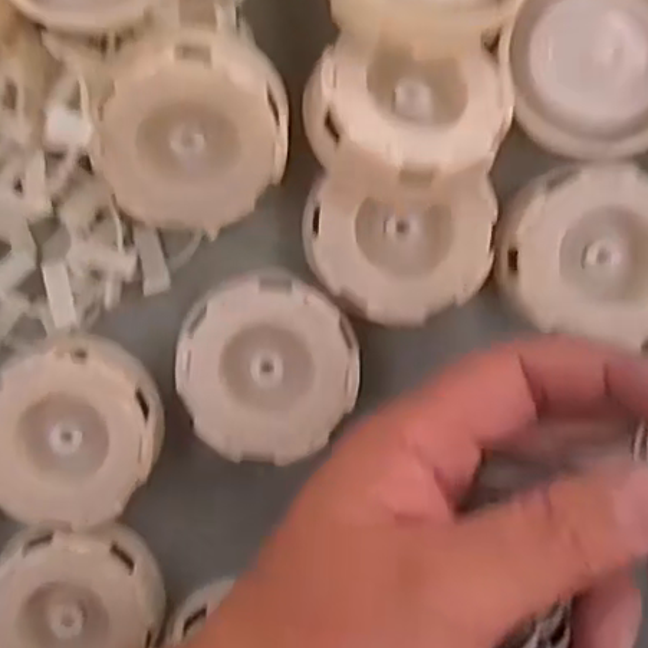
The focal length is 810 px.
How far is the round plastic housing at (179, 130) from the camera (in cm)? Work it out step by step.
Edges: (189, 27), (190, 232)
Real size ≈ 6.5 cm
Apparent size = √((190 - 189)² + (232 - 27)²) = 205 px
Distance from the camera = focal length × real size / apparent size = 810 × 6.5 / 205 = 25.7 cm
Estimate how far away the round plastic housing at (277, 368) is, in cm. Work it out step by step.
Edges: (273, 272), (275, 465)
Real size ≈ 6.7 cm
Apparent size = √((275 - 273)² + (465 - 272)²) = 193 px
Distance from the camera = focal length × real size / apparent size = 810 × 6.7 / 193 = 28.1 cm
